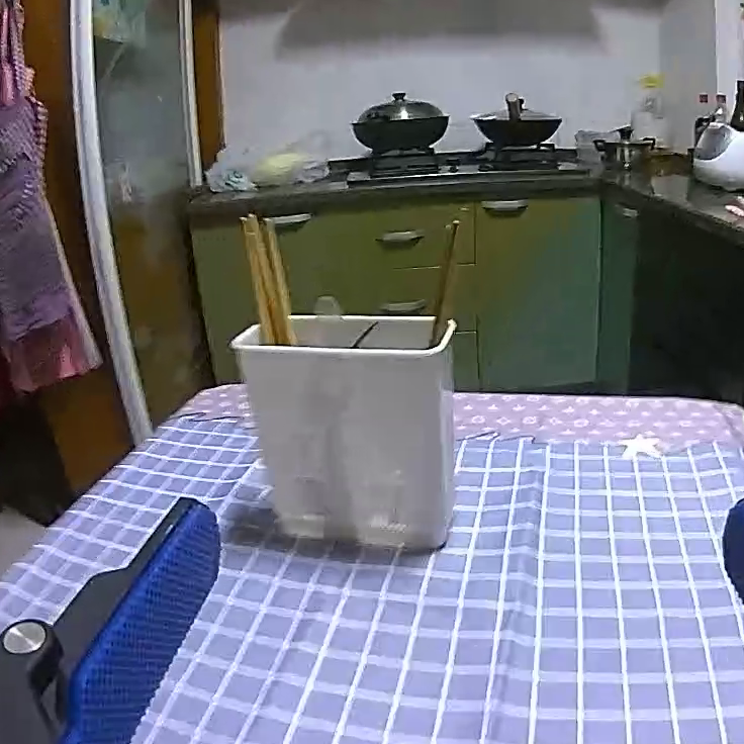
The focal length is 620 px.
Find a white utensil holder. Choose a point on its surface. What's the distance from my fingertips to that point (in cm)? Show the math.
Where the fingertips would meet: at (468, 505), depth: about 12.9 cm
White utensil holder: at (354, 427), depth: about 39.9 cm
Ahead = object depth - fingertip depth = 39.9 - 12.9 = 27.0 cm
Right of the fingertips: about -7.2 cm
Down from the fingertips: about 2.4 cm
Straight-line distance = sqrt(ahead^2 + right^2 + down^2) = sqrt(27.0^2 + (-7.2)^2 + 2.4^2) = 28.0 cm
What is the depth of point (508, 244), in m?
1.893
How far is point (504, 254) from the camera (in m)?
1.904
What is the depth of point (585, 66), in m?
2.237
